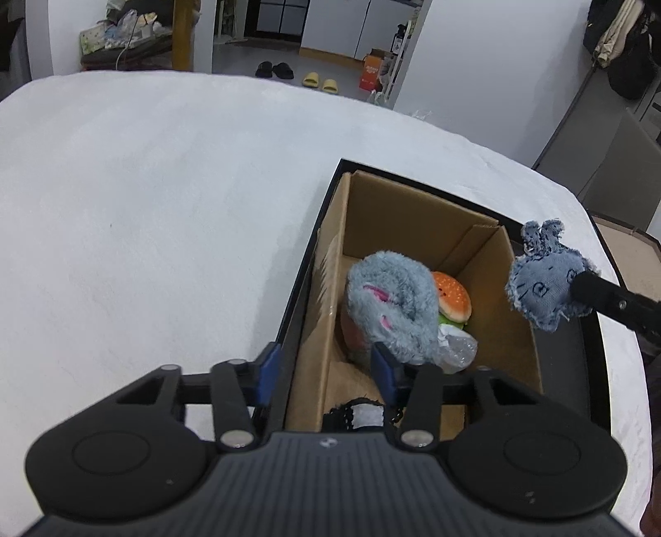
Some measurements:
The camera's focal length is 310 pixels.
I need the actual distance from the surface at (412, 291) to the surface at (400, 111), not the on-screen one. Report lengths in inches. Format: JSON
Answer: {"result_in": 56.6}
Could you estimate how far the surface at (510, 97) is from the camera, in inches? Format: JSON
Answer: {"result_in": 44.6}
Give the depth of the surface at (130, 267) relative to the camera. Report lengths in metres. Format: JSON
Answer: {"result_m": 0.247}
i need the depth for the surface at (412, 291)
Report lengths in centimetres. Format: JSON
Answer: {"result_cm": 20.3}
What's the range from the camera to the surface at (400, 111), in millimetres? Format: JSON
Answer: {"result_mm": 1344}
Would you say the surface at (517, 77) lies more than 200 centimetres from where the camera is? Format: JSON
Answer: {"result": false}
